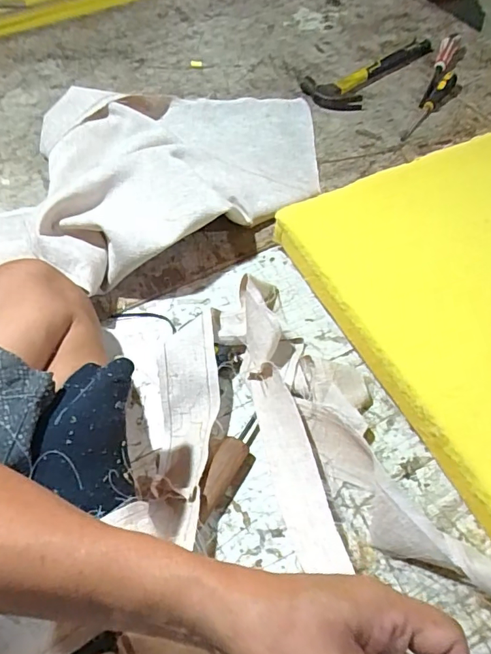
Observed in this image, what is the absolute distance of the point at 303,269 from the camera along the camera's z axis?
621 millimetres

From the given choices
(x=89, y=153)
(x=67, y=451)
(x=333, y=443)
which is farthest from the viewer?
(x=89, y=153)

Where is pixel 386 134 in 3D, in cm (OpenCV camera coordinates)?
(23.6, -32.2, 78.8)

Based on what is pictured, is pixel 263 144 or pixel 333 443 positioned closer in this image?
pixel 333 443

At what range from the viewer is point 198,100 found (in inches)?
34.42

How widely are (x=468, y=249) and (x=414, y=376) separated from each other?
0.194 m

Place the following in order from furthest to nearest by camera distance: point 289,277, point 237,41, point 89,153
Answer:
point 237,41
point 89,153
point 289,277

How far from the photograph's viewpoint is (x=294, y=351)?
59.6cm

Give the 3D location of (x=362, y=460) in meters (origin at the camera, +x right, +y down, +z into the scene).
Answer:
(0.125, 0.143, 0.502)

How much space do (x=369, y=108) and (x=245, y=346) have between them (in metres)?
0.512

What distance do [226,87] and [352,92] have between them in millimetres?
233

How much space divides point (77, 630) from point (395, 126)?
0.814 m

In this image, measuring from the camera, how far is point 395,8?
0.936 meters

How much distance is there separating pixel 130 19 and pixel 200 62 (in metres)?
0.290

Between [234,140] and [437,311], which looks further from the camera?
[234,140]

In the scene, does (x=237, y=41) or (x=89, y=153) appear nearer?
(x=89, y=153)

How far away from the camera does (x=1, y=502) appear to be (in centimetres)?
28.9

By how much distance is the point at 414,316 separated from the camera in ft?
1.745

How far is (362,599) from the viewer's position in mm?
248

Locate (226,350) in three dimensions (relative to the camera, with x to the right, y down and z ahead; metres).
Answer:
(-0.023, 0.028, 0.576)

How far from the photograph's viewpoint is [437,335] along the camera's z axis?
51.9cm

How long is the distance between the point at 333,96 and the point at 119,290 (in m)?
0.518

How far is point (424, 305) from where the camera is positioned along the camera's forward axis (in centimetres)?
53.8
